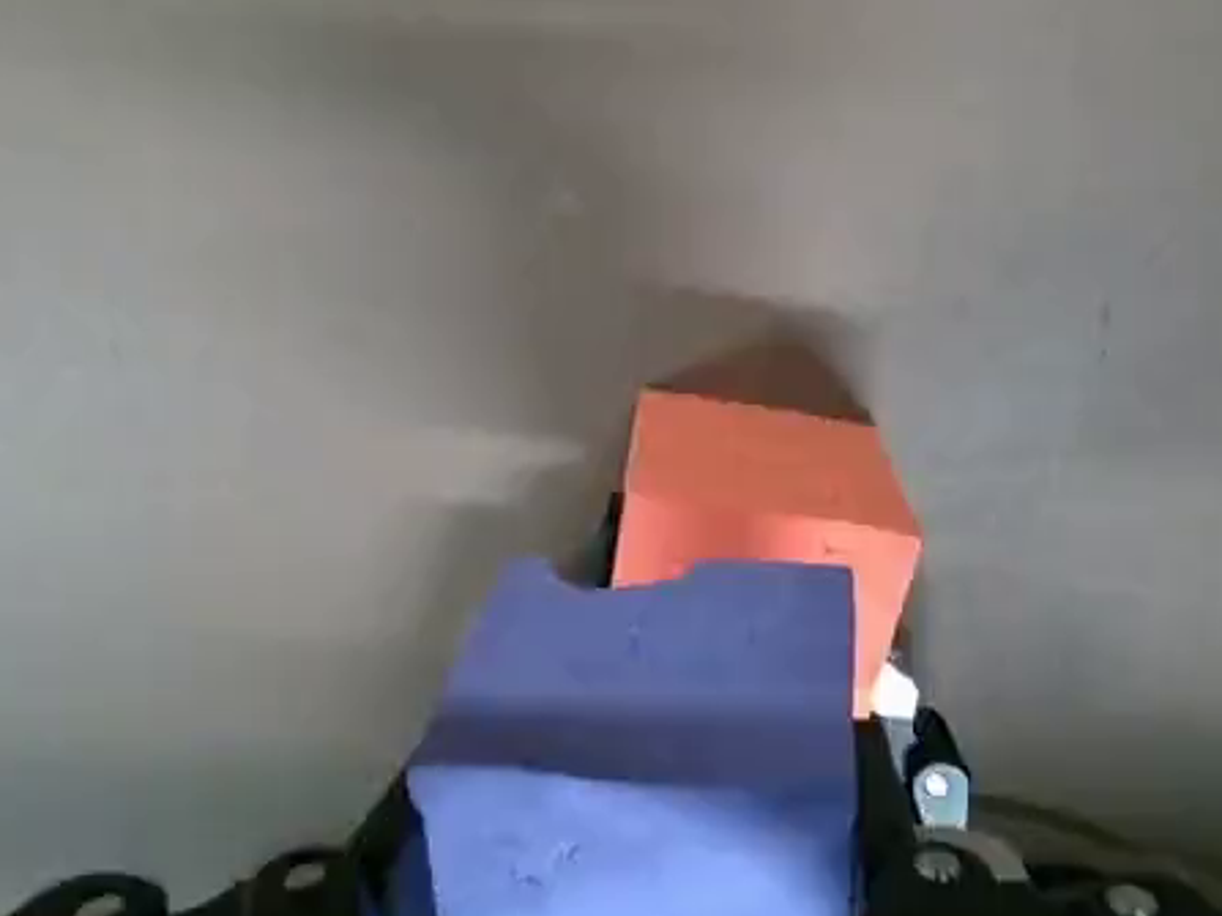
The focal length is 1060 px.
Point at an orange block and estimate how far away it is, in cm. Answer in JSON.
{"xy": [758, 493], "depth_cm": 20.2}
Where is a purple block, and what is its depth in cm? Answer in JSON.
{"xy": [635, 780], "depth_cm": 12.5}
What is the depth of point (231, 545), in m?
0.275
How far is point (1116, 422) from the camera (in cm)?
26.4
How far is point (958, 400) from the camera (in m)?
0.262
